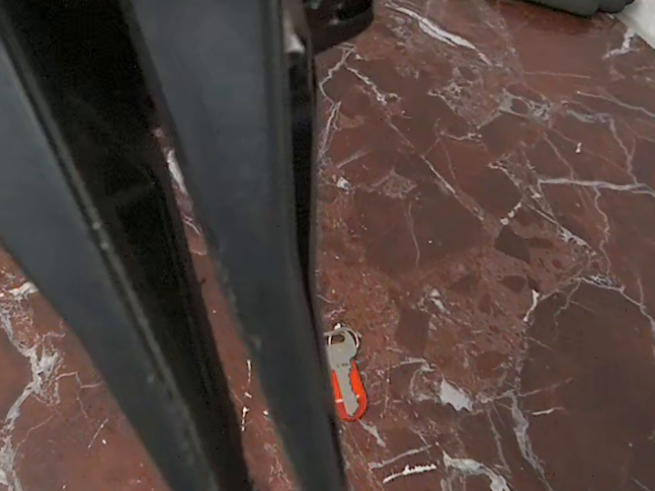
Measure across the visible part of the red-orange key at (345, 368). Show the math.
Physical span: about 5.8 cm
Edges: (340, 323), (352, 420)
Apparent span = sqrt((352 - 340)^2 + (420 - 323)^2) = 98 px
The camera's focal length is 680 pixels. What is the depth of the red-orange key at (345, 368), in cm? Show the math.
Depth = focal length * physical span / apparent span = 680 * 5.8 / 98 = 40.2 cm
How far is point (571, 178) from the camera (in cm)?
53.4
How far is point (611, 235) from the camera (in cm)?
49.8
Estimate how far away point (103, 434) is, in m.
0.389
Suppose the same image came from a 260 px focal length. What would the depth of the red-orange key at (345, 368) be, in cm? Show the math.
Depth = focal length * physical span / apparent span = 260 * 5.8 / 98 = 15.4 cm
